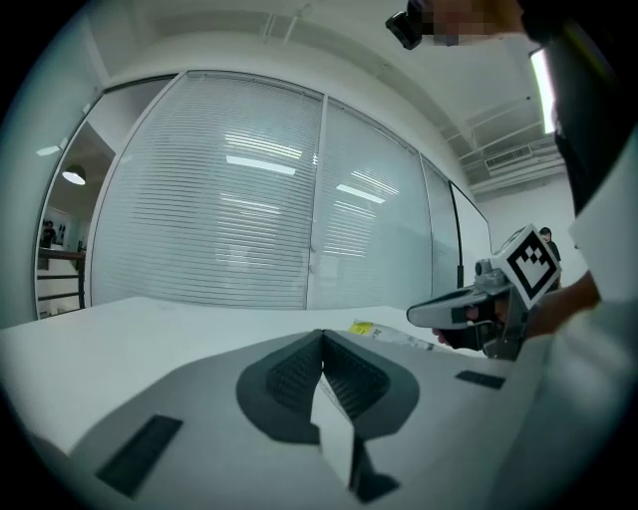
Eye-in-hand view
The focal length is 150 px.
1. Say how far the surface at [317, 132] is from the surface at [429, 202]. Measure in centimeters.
110.0 cm
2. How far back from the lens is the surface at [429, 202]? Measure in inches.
44.8 in
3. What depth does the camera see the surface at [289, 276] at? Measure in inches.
24.7 in
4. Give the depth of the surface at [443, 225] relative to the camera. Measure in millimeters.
1214 mm
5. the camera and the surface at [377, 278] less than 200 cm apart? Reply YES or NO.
YES
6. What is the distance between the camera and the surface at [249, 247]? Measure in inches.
22.5 in
